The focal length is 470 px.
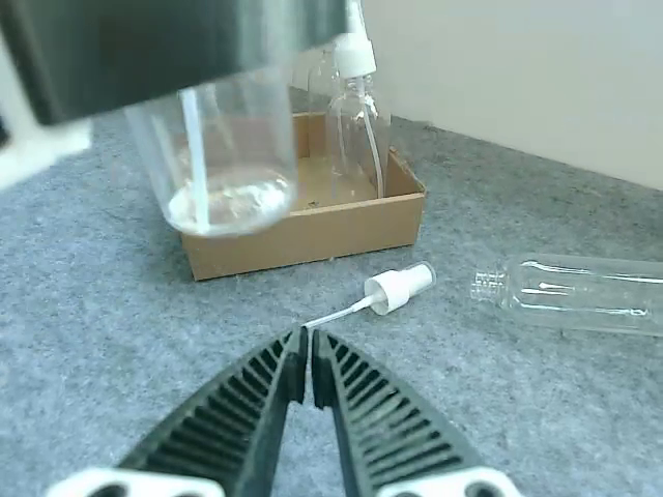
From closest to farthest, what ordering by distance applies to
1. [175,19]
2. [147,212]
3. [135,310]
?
[175,19], [135,310], [147,212]

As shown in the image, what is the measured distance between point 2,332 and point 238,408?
0.750ft

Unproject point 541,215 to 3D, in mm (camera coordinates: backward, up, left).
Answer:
(-351, 25, -148)

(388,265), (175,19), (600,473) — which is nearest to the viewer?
(175,19)

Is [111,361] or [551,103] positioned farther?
[551,103]

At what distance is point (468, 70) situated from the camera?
427 mm

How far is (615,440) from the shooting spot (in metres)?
0.211

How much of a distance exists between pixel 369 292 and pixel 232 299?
0.267 feet

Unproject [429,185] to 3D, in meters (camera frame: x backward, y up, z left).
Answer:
(-0.383, 0.052, -0.070)

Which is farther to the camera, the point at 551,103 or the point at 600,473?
the point at 551,103

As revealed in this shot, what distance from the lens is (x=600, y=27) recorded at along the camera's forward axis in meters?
0.351

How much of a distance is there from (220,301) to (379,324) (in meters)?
0.095

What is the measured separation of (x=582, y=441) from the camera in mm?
210

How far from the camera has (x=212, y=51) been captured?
78mm

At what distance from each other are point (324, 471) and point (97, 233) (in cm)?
23.3

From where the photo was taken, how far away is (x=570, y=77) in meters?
0.381

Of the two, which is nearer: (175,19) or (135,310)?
(175,19)

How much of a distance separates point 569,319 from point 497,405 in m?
0.079

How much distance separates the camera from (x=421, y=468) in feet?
0.270

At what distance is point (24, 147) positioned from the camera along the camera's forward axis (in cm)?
7.7

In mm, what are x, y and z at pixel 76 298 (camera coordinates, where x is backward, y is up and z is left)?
(-277, -29, 158)

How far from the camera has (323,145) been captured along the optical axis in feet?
1.316

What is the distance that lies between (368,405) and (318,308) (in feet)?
0.574
